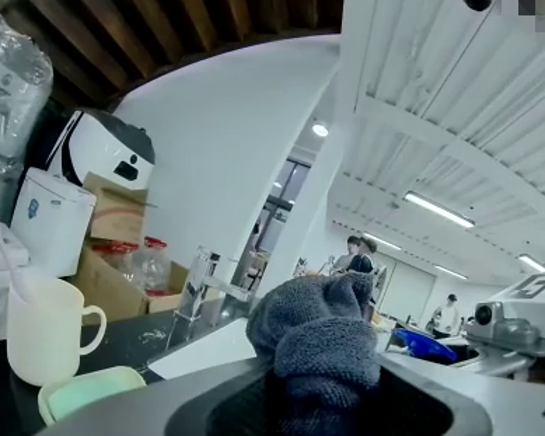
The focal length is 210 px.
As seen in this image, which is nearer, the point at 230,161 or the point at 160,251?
the point at 160,251

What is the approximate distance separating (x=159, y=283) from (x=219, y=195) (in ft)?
1.980

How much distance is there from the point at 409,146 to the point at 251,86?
6.308 feet

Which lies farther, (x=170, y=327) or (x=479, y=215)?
(x=479, y=215)

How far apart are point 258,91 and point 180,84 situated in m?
0.681

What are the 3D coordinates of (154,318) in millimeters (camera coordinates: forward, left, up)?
(399, 253, -196)

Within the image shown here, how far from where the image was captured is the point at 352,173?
11.597ft

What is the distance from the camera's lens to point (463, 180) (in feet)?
6.692

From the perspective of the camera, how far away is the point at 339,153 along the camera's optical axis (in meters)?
2.137

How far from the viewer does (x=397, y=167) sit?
268.1cm

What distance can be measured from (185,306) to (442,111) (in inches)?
94.10

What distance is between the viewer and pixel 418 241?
13.517 feet

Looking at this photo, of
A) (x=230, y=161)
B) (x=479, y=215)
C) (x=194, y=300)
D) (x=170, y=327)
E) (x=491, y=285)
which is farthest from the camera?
(x=491, y=285)

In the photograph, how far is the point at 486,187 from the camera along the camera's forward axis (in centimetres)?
183.2

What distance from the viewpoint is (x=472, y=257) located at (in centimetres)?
328.5

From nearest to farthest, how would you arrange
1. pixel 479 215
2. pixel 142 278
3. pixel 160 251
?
pixel 142 278 < pixel 160 251 < pixel 479 215

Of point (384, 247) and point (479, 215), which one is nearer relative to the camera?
point (479, 215)

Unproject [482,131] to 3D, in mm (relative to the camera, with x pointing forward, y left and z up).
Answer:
(1352, -1897, 941)

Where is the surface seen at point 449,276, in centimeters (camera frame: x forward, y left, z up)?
(361.2, -399.2, -126.1)

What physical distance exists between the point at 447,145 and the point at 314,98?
1416mm

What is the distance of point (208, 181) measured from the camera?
1342mm

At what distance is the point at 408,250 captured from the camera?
396.9 centimetres

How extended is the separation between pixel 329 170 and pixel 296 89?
916 mm
